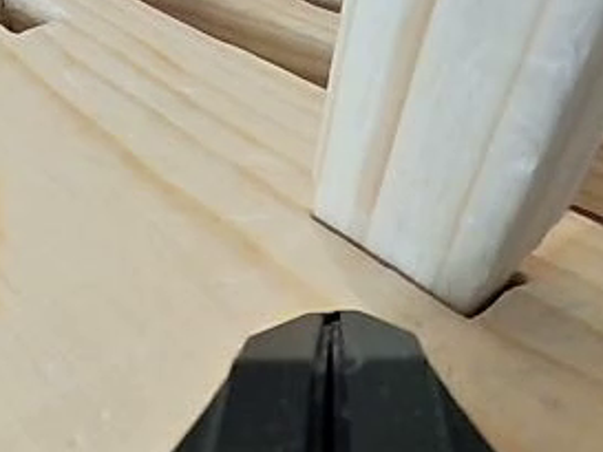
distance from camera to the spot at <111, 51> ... 6.8 in
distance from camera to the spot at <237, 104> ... 6.0 in
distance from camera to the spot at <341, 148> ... 4.5 in
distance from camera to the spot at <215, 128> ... 5.7 in
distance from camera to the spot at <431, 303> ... 4.3 in
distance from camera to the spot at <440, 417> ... 2.8 in
